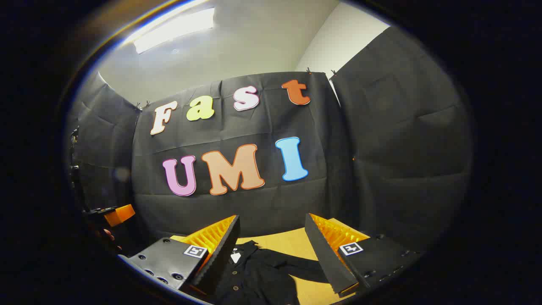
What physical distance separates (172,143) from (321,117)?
4.009 feet

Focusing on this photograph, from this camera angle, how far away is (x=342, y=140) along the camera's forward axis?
1.040 meters

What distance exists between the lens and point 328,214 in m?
0.931

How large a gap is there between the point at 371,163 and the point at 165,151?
63.16 inches

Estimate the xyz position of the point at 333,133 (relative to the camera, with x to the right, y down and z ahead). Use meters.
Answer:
(0.536, -0.302, 1.040)

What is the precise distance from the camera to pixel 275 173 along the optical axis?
94.8 centimetres

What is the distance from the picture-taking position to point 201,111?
932mm

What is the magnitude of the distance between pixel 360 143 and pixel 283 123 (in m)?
0.674

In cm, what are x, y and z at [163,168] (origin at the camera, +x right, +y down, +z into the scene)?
(-80.1, 2.2, 85.0)

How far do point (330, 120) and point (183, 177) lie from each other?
1262 mm

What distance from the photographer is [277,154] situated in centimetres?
97.6

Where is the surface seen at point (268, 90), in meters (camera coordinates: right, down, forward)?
(0.007, -0.739, 1.060)

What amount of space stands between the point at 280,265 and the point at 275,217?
0.495 meters

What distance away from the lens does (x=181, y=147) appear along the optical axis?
880 millimetres

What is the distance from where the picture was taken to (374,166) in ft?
2.814

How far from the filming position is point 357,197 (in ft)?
3.233

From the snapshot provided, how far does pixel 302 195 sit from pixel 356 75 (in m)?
1.335

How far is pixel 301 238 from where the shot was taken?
0.605 meters
